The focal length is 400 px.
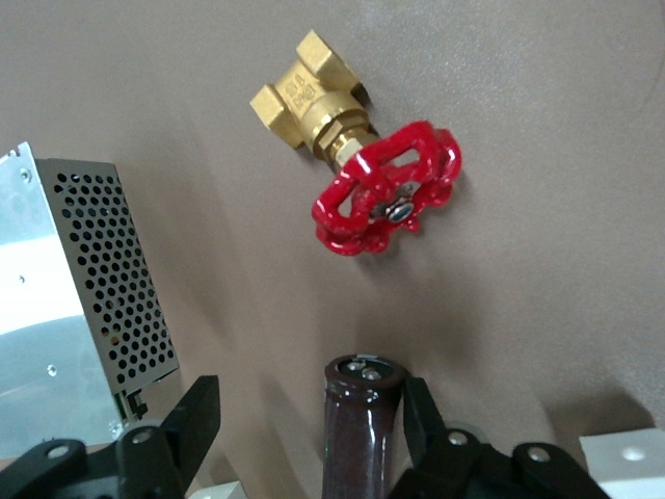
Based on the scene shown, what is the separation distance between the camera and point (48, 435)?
0.598 feet

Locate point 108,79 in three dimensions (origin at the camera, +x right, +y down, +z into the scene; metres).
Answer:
(-0.109, -0.084, 0.191)

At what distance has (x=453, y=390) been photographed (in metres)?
0.155

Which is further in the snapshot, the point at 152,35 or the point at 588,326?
the point at 152,35

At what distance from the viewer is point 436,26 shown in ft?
0.460

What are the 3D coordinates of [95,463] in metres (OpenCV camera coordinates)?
(-0.064, 0.056, 0.106)

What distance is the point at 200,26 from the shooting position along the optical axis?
0.563 ft

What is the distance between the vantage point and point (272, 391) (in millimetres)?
184

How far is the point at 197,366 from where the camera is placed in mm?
196

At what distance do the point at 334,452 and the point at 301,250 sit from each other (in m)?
0.079

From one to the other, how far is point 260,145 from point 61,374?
132 mm

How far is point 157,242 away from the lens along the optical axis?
7.69 inches

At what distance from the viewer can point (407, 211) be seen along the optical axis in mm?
125

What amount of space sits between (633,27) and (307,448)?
0.197 m

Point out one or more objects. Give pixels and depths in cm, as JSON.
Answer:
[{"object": "red handwheel", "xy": [384, 187], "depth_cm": 10.8}, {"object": "perforated metal box", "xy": [94, 301], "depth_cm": 16.9}, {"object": "upright dark-brown electrolytic capacitor", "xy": [358, 437], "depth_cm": 14.3}]

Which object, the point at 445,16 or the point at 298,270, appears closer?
the point at 445,16

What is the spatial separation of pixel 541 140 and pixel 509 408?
97 mm
